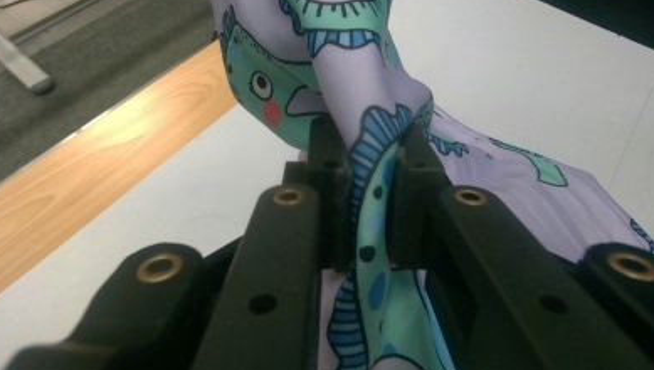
Give the depth of the spot at pixel (439, 103) relative to the camera. Use cm. Return JSON.
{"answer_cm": 33.8}
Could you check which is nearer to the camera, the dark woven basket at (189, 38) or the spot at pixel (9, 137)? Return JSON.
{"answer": null}
Do you have the cloth in sight? Return JSON.
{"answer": true}
How far back from the lens is the spot at pixel (631, 140)? Use cm. Return JSON.
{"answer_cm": 32.5}
